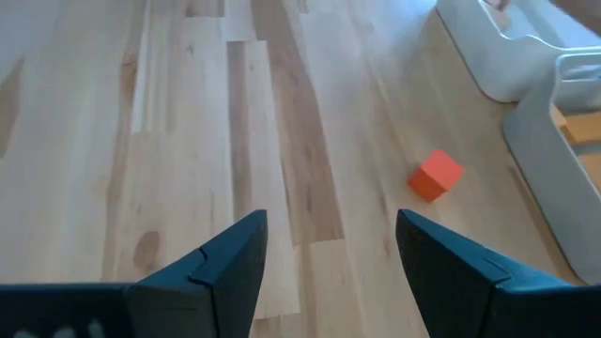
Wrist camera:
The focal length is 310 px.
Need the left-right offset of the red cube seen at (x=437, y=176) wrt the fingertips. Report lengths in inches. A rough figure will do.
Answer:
4 inches right, more or less.
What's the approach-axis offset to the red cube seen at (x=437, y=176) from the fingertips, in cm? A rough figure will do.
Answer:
Around 14 centimetres forward.
